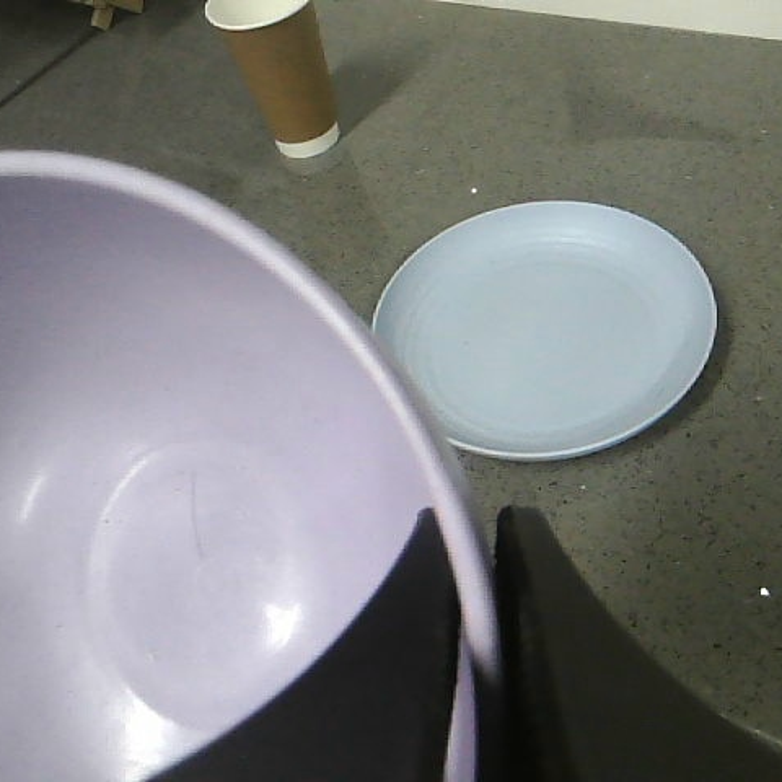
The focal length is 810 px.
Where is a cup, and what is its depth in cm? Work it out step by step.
Pixel: (272, 36)
Edges: (248, 86), (321, 46)
Size in pixels = √((321 − 248)² + (86 − 46)²) = 83 px
Real size ≈ 6.7 cm
Depth = focal length × real size ÷ size in pixels = 810 × 6.7 ÷ 83 = 65.4 cm
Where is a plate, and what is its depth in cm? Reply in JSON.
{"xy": [551, 325], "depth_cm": 53.3}
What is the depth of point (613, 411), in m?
0.480
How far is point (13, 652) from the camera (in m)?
0.153
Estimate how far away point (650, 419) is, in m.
0.446
